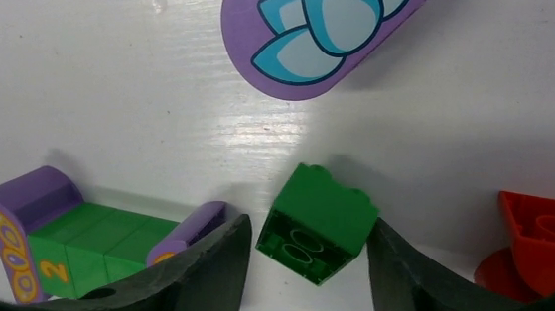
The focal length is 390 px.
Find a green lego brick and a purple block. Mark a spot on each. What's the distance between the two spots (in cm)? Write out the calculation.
Green lego brick: pixel (48, 240), depth ≈ 16.0 cm
Purple block: pixel (208, 217), depth ≈ 15.9 cm
Gap in the image plane ≈ 6.9 cm
Depth gap = 16.0 - 15.9 = 0.1 cm
Straight-line distance = sqrt(gap in the image plane^2 + depth gap^2) = sqrt(6.9^2 + 0.1^2) = 6.9 cm
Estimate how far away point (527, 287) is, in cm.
12.0
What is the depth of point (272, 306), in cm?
18.5
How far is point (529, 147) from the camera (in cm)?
12.8
